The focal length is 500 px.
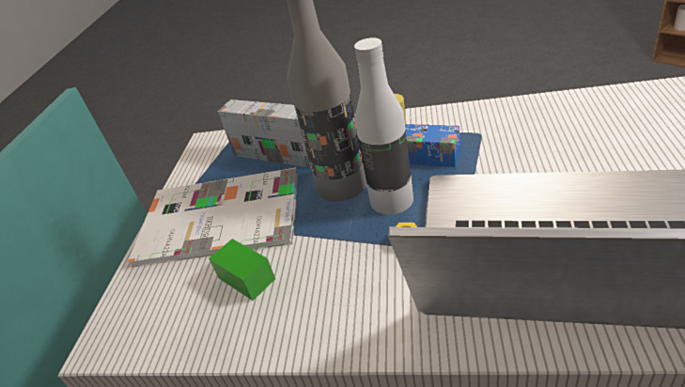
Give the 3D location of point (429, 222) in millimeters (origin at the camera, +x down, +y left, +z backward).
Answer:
(36, -110, -633)

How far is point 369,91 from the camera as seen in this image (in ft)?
1.880

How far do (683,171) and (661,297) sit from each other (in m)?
0.288

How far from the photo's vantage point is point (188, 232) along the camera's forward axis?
0.701 meters

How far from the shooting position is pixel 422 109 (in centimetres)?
86.8

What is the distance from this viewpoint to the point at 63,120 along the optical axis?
87.8 centimetres

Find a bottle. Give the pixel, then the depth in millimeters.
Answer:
(381, 133), 592 millimeters

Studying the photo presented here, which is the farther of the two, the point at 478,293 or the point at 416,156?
the point at 416,156

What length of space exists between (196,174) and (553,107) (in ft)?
1.949

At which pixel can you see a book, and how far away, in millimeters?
(218, 217), 715 millimeters

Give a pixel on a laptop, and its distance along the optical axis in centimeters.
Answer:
(569, 258), 36.0 centimeters

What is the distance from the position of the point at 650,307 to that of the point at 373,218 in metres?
0.330

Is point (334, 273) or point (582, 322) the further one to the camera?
point (334, 273)

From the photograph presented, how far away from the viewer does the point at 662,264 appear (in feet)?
1.154

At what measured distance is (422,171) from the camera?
733 mm

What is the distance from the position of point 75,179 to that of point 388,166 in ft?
2.019

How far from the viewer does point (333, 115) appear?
626 millimetres

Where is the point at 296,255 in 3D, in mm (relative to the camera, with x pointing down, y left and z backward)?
(80, 60, -648)

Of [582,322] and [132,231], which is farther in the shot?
[132,231]

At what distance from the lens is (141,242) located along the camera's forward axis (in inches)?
27.63
